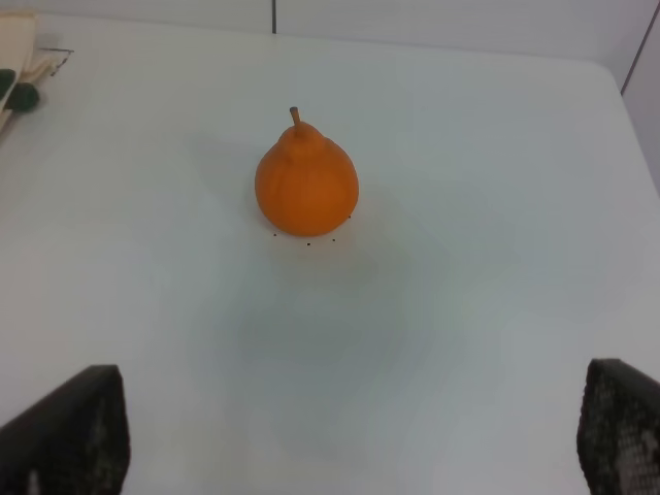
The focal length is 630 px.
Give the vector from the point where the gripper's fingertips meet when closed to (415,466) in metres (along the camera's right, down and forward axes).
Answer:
(0.044, 0.093, 0.237)

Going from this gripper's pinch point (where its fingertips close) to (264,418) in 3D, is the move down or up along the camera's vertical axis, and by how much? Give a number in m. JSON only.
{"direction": "down", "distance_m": 0.071}

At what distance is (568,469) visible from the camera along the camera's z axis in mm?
355

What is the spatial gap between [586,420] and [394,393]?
270 millimetres

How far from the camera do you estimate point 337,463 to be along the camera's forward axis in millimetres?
357

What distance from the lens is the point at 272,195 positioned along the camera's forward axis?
43.1 centimetres

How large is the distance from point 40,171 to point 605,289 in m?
0.436

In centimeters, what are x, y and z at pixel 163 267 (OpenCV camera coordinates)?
(-11.8, 1.3, 44.2)

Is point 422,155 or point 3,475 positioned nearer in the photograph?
point 3,475

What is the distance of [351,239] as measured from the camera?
46.5cm

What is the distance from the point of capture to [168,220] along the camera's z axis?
473 mm

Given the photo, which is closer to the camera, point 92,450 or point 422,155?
point 92,450

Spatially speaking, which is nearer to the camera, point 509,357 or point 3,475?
point 3,475

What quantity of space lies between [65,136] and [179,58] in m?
0.147

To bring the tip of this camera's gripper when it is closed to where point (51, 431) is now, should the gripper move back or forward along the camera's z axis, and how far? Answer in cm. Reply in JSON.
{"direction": "back", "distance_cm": 2.8}

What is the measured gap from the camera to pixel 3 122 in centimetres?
53.6

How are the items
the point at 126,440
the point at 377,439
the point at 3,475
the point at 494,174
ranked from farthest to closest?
the point at 494,174
the point at 377,439
the point at 126,440
the point at 3,475

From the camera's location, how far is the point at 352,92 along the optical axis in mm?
593

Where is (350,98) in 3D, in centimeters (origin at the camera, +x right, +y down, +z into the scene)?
(1.7, -14.0, 58.7)

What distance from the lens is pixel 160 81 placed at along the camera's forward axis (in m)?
0.595

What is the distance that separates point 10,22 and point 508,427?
56.4 cm

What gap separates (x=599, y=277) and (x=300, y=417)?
0.762ft

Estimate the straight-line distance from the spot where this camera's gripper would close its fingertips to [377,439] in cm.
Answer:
26.1

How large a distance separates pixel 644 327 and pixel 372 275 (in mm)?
182

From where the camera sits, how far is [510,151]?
539mm

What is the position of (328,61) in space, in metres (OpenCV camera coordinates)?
(-0.004, -0.186, 0.628)

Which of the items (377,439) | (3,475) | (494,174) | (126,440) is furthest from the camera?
(494,174)
